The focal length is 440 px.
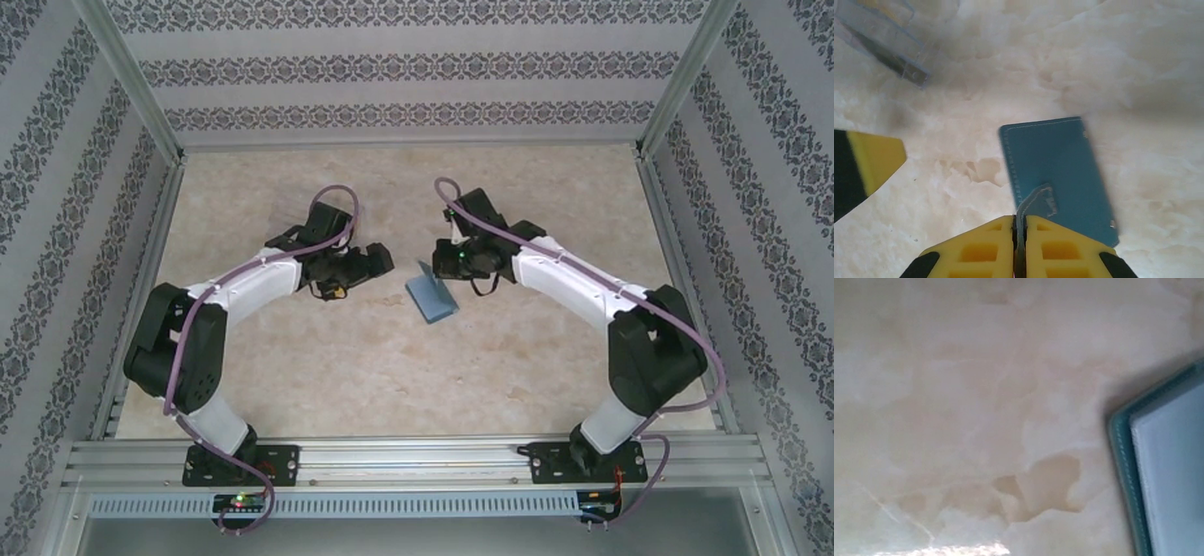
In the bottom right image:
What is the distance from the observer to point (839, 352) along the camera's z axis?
13.1 cm

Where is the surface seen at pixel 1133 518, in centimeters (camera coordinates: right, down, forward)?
(5.1, 4.4, 19.8)

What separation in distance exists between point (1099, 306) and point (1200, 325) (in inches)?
2.41

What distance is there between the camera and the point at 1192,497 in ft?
0.673

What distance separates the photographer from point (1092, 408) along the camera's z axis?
0.183 m

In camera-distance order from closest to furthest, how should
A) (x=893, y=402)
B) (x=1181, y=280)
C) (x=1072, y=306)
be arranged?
(x=893, y=402)
(x=1072, y=306)
(x=1181, y=280)

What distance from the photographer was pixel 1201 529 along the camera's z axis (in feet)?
0.705

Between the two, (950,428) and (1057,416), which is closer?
(950,428)

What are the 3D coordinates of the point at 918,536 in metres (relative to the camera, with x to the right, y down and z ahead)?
(-0.035, 0.042, 0.159)

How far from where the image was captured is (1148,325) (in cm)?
18.8

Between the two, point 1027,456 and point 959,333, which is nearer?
point 959,333

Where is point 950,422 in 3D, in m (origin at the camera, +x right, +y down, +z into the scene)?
(-0.024, 0.002, 0.154)

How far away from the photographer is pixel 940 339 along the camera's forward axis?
0.477ft

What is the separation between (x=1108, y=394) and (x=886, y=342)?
0.094m

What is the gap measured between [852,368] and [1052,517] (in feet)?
0.330

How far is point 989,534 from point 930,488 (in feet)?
0.109

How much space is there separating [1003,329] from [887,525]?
7.8 cm

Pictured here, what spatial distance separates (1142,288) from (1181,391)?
4.7 cm

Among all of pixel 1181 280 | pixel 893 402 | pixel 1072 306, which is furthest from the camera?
pixel 1181 280

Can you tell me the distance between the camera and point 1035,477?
17.8cm

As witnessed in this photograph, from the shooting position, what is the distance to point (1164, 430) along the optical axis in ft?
0.608

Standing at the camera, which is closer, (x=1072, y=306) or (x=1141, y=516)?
(x=1072, y=306)

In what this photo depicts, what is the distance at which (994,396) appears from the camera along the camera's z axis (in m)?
0.160
